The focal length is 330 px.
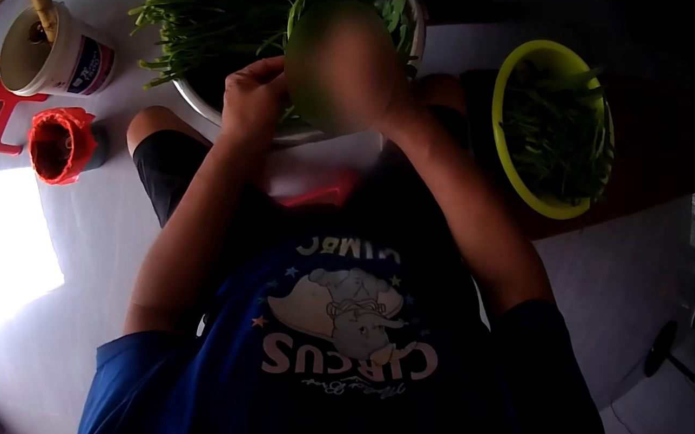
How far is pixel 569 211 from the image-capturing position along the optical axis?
0.532 m

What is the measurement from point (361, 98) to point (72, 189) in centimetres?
127.0

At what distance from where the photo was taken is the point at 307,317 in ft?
0.944

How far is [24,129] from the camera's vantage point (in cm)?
91.8

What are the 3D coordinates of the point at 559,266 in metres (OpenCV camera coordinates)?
(0.887, 0.186, 1.154)

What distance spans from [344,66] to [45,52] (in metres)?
1.096

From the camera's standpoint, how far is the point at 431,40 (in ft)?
3.164

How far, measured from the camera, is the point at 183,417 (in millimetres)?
168

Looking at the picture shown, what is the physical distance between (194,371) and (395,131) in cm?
30.5

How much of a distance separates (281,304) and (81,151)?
35.91 inches

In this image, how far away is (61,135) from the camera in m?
0.763

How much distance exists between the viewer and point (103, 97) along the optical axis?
924mm

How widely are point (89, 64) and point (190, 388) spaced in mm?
1079

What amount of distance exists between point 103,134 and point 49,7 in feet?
1.713

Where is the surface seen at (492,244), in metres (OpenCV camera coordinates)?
(0.161, 0.028, 0.339)

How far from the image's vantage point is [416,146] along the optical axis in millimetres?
360

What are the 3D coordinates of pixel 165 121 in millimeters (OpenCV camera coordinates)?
(-311, -172, 500)

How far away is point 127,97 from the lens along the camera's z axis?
3.192 feet
